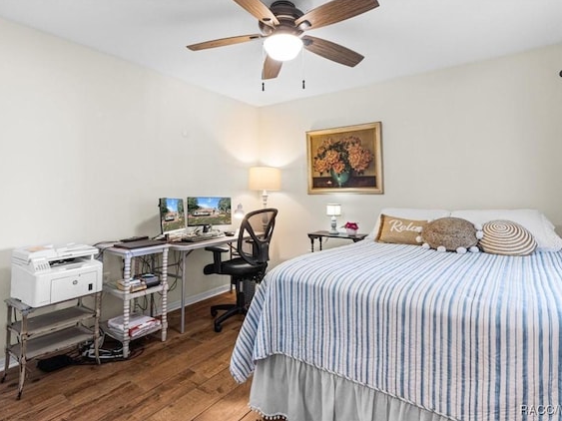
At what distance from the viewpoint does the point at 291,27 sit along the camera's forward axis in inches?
74.2

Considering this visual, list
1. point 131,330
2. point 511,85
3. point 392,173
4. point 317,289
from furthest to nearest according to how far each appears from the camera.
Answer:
point 392,173 → point 511,85 → point 131,330 → point 317,289

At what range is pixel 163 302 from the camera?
253 centimetres

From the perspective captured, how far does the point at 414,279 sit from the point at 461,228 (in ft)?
3.88

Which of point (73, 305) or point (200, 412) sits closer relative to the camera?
point (200, 412)

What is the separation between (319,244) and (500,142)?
2.11 meters

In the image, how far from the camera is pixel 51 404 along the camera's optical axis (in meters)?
1.71

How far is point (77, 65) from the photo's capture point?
2.47 meters

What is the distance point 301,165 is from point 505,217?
7.46 ft

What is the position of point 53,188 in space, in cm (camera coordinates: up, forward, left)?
(17, 234, 178)

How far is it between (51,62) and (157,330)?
7.51 ft

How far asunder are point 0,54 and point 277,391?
2852 millimetres

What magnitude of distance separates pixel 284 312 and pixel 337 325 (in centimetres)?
30

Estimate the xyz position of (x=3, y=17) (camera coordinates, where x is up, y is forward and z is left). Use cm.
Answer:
(134, 208, 193)

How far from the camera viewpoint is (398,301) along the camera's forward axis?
1.29m

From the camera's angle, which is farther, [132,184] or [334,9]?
[132,184]

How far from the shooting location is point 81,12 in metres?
2.05

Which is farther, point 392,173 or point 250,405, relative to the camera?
point 392,173

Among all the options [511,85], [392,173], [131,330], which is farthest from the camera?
[392,173]

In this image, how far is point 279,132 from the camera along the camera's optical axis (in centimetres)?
422

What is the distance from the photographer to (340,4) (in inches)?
63.2

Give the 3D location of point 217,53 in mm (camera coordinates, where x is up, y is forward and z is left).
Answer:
(1387, 2675, 565)

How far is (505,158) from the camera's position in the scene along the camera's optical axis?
9.28 feet
